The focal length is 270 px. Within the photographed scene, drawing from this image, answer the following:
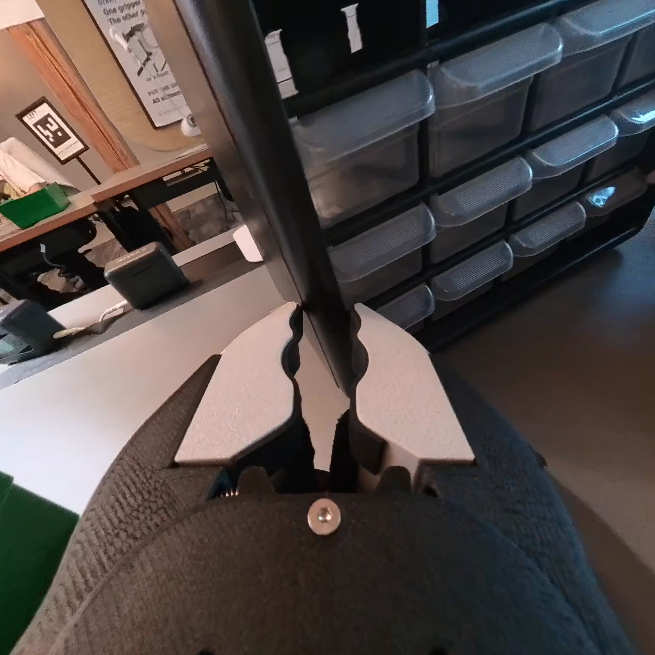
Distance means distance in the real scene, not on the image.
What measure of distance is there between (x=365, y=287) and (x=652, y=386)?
0.16 metres

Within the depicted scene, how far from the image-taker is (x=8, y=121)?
3067 mm

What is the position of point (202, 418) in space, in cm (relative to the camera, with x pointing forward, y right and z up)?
(7.2, -3.3, -2.4)

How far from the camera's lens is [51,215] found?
1.29 meters

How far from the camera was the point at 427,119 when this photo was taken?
0.10 meters

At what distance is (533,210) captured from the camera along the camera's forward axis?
16.2 centimetres

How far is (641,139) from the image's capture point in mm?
165

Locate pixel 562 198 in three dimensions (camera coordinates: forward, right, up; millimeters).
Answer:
(164, 140, 77)

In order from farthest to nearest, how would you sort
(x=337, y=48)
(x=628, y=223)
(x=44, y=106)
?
(x=44, y=106)
(x=628, y=223)
(x=337, y=48)

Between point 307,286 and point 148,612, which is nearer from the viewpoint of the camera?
point 148,612

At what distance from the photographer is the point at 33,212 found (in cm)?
125.0

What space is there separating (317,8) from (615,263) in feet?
0.86

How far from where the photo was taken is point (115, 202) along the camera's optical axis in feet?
4.51

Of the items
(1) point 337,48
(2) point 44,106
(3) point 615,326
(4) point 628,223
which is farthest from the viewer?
(2) point 44,106

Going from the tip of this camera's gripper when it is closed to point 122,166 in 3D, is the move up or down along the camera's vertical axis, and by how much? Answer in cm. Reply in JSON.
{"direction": "up", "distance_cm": 114.6}

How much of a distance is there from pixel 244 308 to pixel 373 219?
0.22m

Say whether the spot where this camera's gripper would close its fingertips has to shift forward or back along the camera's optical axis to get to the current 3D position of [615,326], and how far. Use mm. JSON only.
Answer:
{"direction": "forward", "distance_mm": 30}

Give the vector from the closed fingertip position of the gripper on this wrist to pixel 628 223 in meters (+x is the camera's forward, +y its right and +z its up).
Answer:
(0.057, 0.221, 0.066)

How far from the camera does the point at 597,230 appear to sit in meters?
0.20

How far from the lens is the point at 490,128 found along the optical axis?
11.7 centimetres

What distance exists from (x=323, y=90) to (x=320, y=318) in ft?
0.27

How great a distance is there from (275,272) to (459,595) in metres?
0.16

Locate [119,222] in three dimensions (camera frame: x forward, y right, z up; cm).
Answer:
(157.1, -119.1, 60.2)

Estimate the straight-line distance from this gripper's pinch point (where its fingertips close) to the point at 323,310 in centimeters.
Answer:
1.7

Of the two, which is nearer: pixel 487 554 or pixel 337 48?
pixel 487 554

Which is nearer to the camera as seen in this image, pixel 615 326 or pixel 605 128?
pixel 605 128

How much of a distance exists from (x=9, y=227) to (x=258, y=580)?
2043 mm
